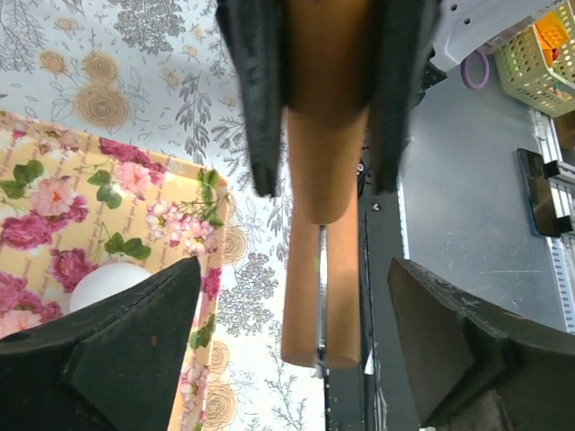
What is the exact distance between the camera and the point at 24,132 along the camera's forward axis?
0.32m

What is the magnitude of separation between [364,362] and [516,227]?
1.259ft

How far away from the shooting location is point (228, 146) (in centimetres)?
41.7

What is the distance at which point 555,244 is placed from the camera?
65.8 centimetres

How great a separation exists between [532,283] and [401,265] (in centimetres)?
58.9

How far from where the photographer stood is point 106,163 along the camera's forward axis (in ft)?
1.15

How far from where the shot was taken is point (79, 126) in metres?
0.35

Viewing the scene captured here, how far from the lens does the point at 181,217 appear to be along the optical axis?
36.6 cm

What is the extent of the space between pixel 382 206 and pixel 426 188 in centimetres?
9.5

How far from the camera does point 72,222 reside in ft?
1.06

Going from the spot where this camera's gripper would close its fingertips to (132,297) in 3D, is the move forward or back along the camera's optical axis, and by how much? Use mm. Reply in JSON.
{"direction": "back", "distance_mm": 48}

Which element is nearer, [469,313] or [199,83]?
[469,313]

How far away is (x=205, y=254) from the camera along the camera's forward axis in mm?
367

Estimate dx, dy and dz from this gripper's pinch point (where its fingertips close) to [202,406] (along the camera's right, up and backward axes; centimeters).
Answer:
(-7.4, -13.9, -17.3)

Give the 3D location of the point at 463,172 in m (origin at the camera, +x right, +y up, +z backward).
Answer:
(0.274, 0.067, -0.592)

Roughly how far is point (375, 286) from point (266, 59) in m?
0.41

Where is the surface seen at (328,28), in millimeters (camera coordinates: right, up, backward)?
(8, 37, -77)

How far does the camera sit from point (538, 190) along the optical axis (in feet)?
2.18

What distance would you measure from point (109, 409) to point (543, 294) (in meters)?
0.69

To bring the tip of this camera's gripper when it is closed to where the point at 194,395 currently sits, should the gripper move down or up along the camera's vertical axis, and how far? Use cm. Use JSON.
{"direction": "down", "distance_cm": 13.2}

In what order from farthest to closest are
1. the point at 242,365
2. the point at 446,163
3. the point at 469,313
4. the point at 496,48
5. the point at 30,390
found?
the point at 496,48 > the point at 446,163 > the point at 242,365 > the point at 469,313 > the point at 30,390

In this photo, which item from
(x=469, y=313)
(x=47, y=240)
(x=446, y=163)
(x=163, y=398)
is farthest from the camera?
(x=446, y=163)

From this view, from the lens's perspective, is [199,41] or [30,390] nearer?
[30,390]

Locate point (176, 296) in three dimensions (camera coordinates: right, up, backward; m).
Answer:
(-0.035, -0.026, -0.122)

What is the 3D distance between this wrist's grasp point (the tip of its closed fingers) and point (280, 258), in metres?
0.26

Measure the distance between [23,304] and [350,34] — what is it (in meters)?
0.32

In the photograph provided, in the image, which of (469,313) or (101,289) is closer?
(469,313)
